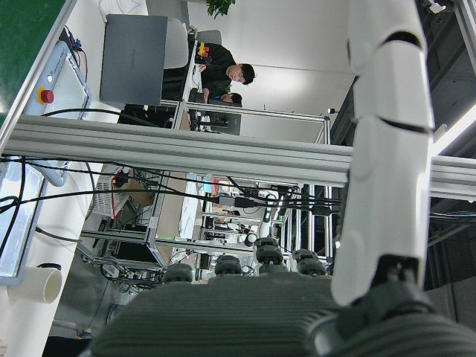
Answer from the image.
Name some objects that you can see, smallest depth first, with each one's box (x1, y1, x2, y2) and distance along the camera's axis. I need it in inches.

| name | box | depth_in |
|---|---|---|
| white cylindrical roll | [7, 267, 62, 303] | 33.4 |
| gray laptop | [100, 14, 167, 109] | 47.8 |

